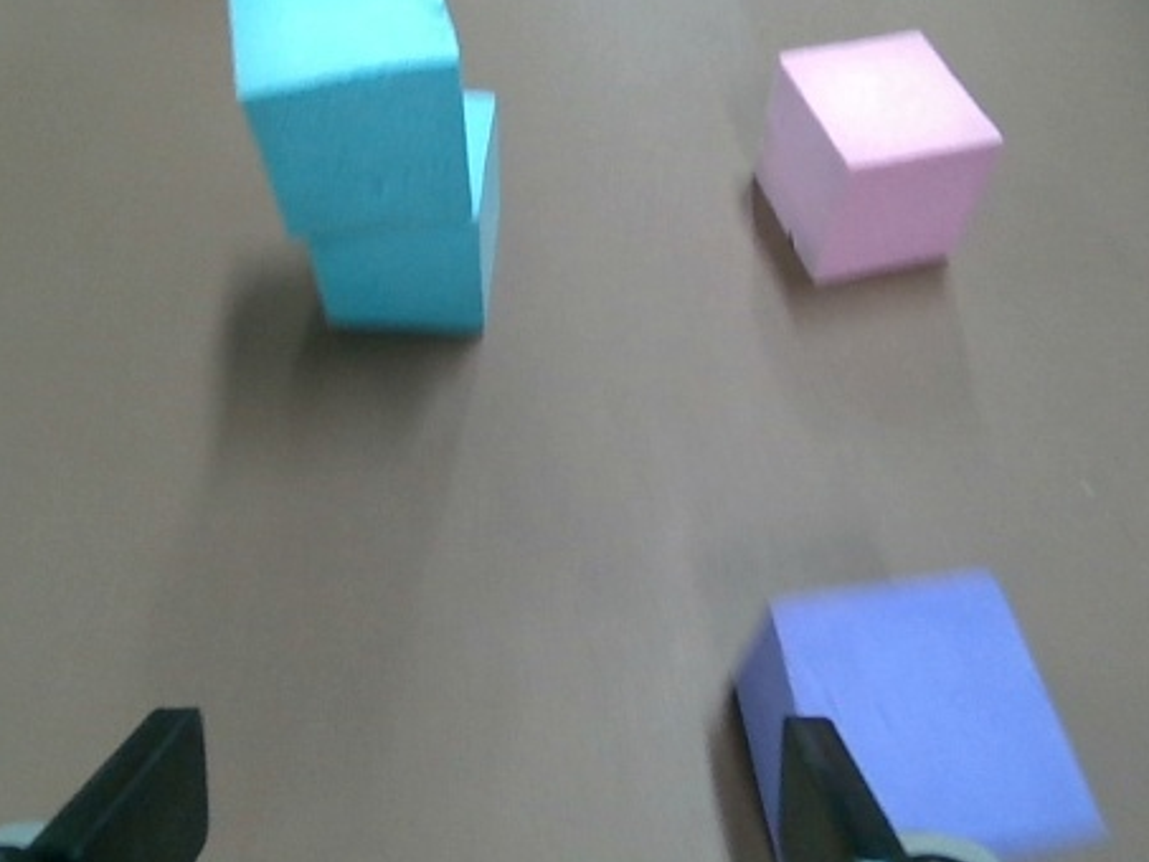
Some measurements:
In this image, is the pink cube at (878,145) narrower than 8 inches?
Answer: yes
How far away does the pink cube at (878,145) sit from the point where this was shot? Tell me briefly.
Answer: The depth of the pink cube at (878,145) is 13.3 inches.
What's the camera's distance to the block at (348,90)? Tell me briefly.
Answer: The range from the camera to the block at (348,90) is 10.6 inches.
